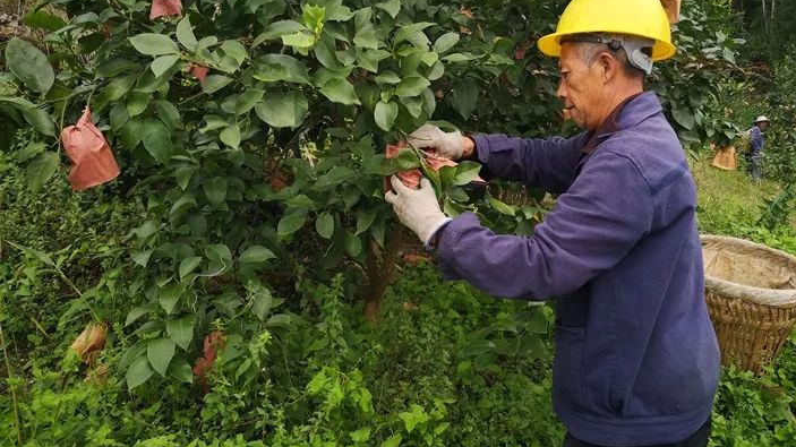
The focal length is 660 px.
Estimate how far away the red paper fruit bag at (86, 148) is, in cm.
137.7
